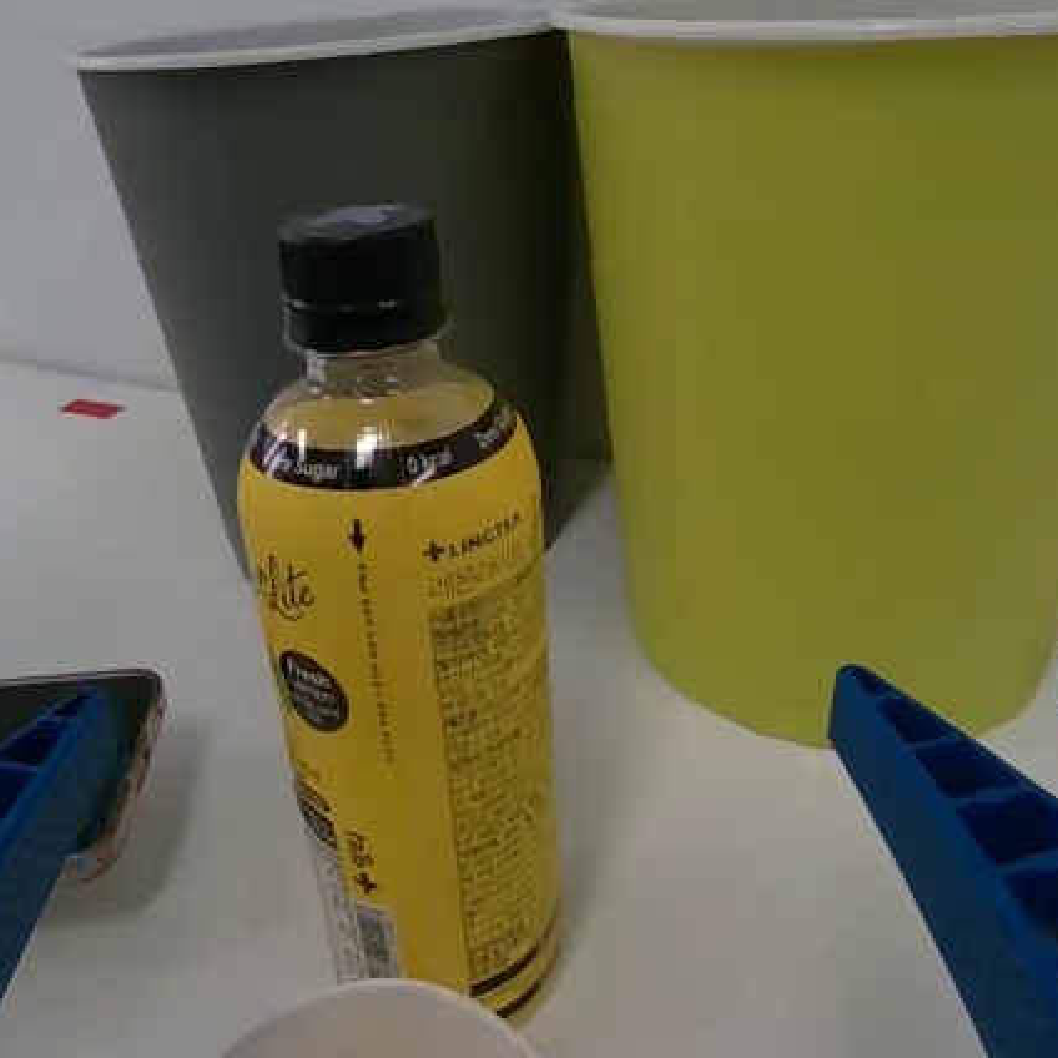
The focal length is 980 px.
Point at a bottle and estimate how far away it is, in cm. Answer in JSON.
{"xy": [395, 537], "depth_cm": 17.7}
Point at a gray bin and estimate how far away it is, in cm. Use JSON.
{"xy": [203, 160], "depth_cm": 31.9}
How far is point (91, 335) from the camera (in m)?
0.68
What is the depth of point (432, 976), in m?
0.23
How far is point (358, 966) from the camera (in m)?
0.24
